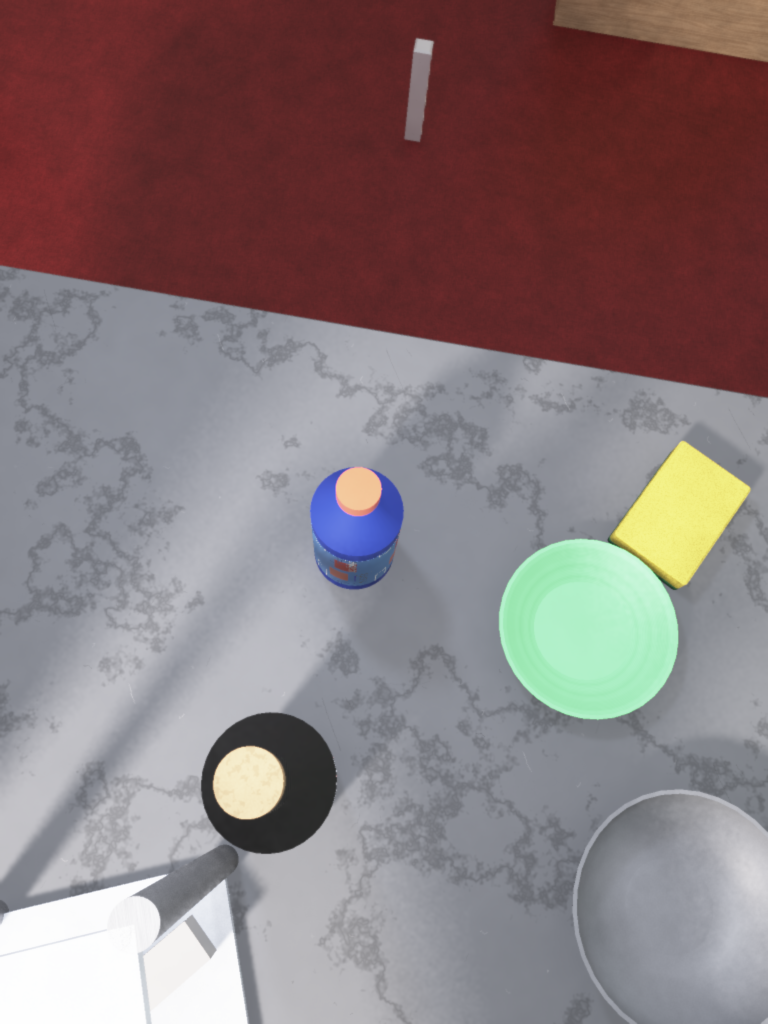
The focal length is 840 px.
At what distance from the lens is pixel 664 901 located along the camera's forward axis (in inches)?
25.01

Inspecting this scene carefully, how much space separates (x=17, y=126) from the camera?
1.88 m

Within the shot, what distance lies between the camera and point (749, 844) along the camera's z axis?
0.63 metres

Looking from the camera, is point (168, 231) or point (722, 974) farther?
point (168, 231)

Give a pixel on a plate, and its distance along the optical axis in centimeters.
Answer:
(588, 629), 69.5 centimeters

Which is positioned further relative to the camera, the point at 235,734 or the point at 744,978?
the point at 744,978

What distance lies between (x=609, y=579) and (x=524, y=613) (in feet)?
0.26

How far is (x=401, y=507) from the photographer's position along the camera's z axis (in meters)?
0.60

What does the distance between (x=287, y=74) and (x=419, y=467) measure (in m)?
1.60

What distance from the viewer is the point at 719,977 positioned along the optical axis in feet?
2.02

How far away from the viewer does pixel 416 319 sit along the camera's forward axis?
178.9 centimetres

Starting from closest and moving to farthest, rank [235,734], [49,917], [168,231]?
[235,734]
[49,917]
[168,231]

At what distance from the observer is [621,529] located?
27.61 inches

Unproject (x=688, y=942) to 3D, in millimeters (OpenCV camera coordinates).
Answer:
(227, 320, 627)

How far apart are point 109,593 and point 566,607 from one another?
0.38 metres

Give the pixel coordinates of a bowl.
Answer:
(676, 911)

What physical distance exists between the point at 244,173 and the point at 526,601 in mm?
1507

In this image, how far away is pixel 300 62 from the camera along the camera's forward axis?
1979 mm

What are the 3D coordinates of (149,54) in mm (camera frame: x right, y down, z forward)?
(-546, -1065, 1964)
